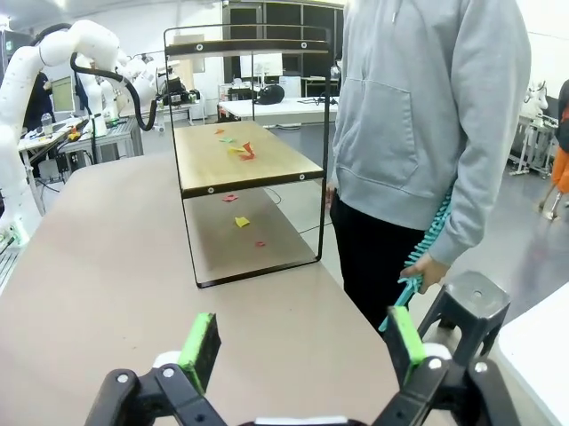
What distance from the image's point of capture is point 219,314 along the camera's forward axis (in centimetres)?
42.5

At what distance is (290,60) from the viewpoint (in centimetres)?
538.6

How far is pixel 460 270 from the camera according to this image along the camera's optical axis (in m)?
1.794

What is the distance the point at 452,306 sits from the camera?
1042mm

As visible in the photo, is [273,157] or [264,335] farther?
[273,157]

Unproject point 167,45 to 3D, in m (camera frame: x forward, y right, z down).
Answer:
(0.311, -0.131, -0.199)

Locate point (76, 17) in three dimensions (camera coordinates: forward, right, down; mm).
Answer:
(4364, -4006, -3952)

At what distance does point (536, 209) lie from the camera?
2.523 metres

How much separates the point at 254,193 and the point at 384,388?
565 mm

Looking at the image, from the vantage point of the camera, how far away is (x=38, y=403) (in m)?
0.261

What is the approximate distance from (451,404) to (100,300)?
49.7 centimetres

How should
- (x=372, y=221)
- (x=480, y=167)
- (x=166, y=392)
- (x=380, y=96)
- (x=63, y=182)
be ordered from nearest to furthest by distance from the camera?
1. (x=166, y=392)
2. (x=480, y=167)
3. (x=380, y=96)
4. (x=372, y=221)
5. (x=63, y=182)

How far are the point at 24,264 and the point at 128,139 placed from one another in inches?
72.81

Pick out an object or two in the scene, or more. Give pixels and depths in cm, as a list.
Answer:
- shelf (241, 155): 52.1 cm
- black stool (467, 306): 98.8 cm

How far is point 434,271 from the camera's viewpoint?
60.7cm

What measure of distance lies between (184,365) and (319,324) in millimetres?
332

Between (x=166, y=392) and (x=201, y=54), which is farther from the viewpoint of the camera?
(x=201, y=54)

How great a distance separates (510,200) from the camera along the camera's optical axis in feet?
8.853
